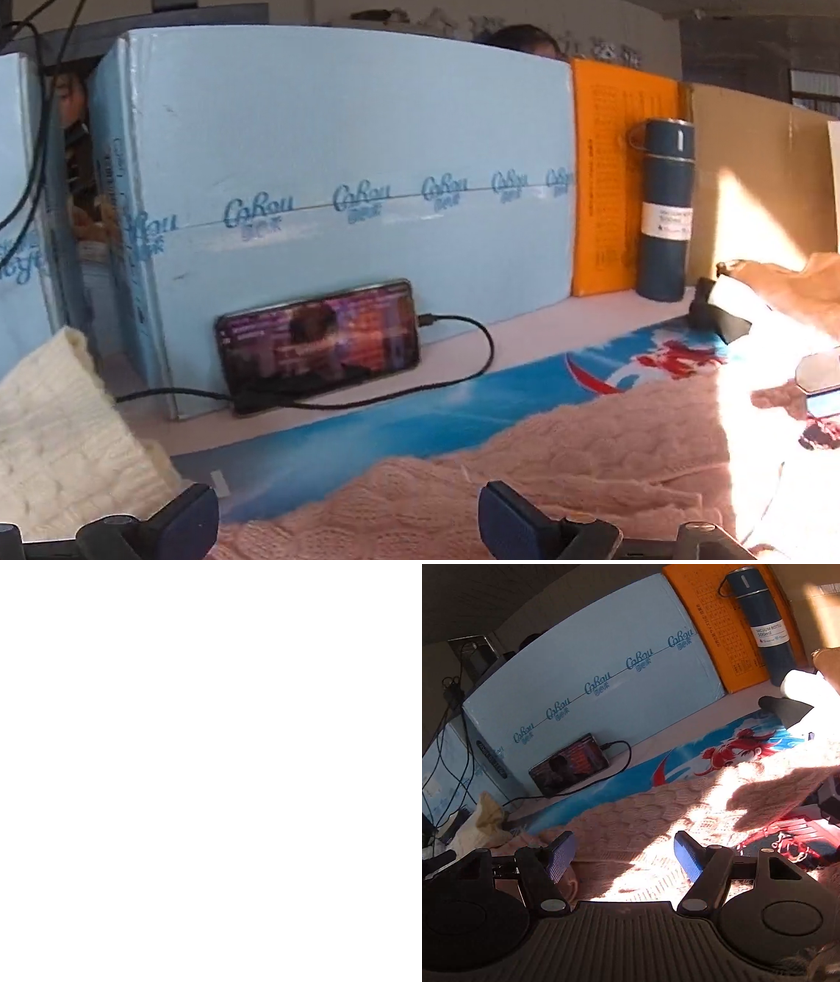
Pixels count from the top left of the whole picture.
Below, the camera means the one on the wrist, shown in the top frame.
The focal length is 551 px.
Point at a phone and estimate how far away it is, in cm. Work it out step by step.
Pixel: (317, 346)
Edge pixels: (310, 297), (331, 390)
Apparent size = sqrt((331 - 310)^2 + (390 - 297)^2) = 95 px
Real size ≈ 7.0 cm
Distance = focal length * real size / apparent size = 551 * 7.0 / 95 = 40.6 cm
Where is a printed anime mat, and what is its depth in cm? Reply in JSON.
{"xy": [421, 418], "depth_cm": 36.2}
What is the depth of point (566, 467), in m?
0.28
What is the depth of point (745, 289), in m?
0.46
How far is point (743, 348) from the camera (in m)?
0.42
